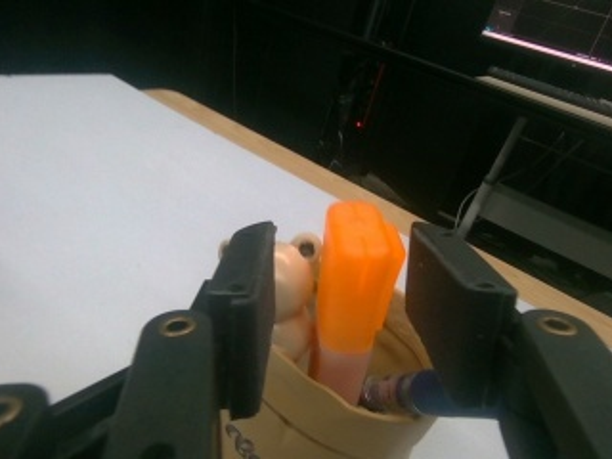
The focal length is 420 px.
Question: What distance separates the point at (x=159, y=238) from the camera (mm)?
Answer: 286

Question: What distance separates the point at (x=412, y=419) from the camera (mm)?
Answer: 117

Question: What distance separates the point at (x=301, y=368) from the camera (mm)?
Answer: 132

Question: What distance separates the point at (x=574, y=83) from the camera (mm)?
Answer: 1413

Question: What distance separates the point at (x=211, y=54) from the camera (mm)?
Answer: 1325

